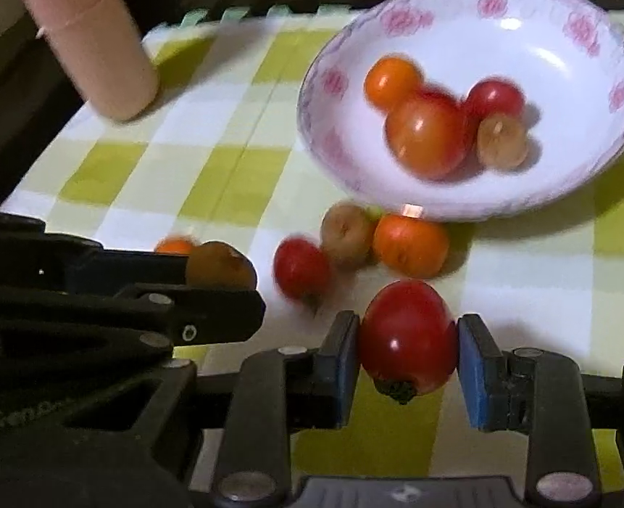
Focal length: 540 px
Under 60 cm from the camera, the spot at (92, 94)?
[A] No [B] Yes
B
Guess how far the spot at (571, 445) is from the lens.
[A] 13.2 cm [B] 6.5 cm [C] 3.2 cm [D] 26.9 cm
B
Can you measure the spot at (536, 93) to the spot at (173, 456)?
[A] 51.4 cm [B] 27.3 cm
B
